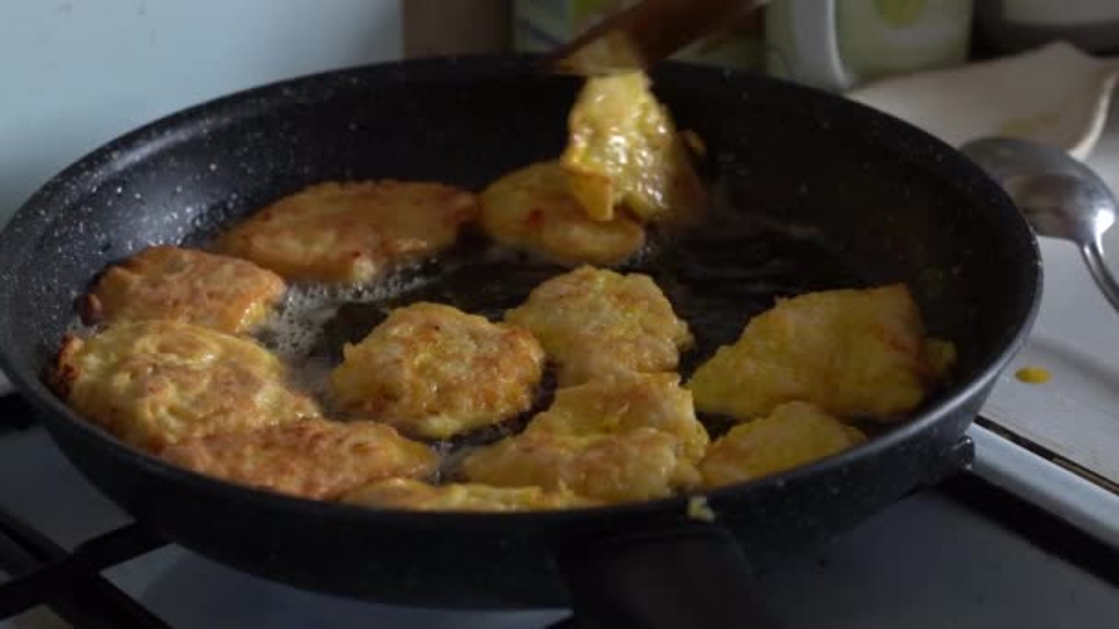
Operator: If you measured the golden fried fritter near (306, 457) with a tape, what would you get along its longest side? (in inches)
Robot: About 2.9in.
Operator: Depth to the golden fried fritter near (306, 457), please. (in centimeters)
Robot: About 64.9cm.
